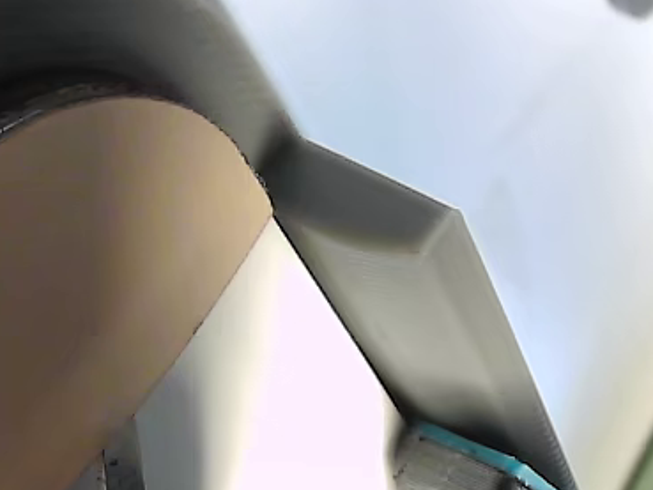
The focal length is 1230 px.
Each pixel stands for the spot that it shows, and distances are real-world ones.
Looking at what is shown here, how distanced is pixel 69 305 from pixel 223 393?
28mm

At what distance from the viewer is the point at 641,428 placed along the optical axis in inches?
19.99

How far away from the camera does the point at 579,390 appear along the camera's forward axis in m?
0.443

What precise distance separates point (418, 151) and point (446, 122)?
0.012 metres

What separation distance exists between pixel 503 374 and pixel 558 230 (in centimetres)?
25.1

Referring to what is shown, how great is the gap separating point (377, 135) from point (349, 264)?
175mm

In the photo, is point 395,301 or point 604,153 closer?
point 395,301

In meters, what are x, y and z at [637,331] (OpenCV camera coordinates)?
(0.120, 0.032, 0.460)

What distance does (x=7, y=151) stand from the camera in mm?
92

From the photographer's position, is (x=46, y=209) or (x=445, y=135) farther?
(x=445, y=135)

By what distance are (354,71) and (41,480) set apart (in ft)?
0.598

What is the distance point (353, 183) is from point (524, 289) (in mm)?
264

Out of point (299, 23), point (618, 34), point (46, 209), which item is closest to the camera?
point (46, 209)

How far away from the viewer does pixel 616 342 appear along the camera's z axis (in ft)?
1.472

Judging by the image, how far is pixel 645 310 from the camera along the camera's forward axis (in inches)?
18.02

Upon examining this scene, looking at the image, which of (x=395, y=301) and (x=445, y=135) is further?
(x=445, y=135)

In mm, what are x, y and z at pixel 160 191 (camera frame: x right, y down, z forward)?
(-15, -5, 108)

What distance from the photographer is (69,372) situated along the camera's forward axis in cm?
10.8

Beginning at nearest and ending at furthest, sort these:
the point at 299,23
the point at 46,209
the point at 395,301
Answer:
the point at 46,209 → the point at 395,301 → the point at 299,23

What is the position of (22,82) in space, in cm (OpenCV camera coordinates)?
(-2.5, -1.4, 9.8)

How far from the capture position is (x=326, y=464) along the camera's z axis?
14.7 cm

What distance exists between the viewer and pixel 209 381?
12.5 cm

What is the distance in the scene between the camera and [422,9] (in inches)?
11.33
